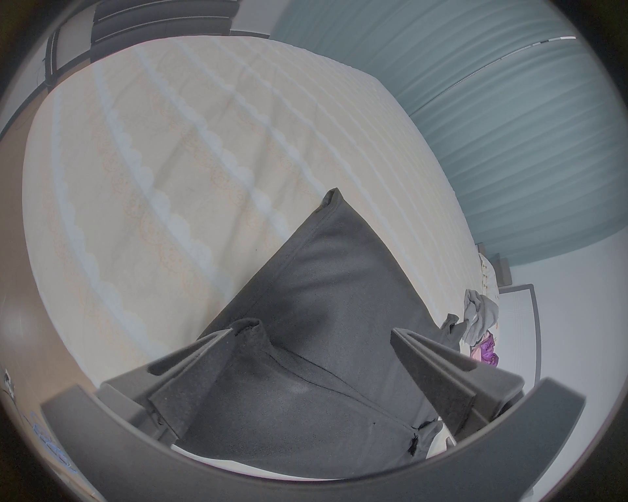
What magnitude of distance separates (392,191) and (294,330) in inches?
12.20

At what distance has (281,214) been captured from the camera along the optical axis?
16.7 centimetres

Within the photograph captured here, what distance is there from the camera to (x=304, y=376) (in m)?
0.136

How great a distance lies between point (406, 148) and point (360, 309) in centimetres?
55.8

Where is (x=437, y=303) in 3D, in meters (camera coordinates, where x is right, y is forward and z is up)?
(0.284, 0.326, -0.120)

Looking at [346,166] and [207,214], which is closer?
[207,214]

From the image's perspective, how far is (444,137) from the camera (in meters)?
0.934

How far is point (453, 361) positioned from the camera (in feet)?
0.159

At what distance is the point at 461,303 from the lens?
464 mm

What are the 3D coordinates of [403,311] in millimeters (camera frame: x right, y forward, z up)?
(140, 237, -93)

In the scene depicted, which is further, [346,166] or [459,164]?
[459,164]

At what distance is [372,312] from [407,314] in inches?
3.59

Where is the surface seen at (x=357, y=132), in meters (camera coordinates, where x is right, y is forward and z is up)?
(0.091, 0.300, 0.244)

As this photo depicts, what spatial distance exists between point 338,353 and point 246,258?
0.134 meters

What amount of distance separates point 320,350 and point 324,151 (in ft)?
0.838

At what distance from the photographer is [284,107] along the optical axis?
206 millimetres

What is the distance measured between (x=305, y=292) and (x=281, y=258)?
39mm

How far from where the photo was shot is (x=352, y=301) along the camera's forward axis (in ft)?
0.614

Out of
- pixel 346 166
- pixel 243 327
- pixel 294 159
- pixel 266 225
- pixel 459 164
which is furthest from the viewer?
pixel 459 164

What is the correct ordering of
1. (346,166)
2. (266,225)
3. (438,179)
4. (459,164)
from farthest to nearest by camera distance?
(459,164)
(438,179)
(346,166)
(266,225)

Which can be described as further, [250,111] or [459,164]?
[459,164]

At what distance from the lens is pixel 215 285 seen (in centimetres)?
12.2

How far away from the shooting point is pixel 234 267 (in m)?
0.133
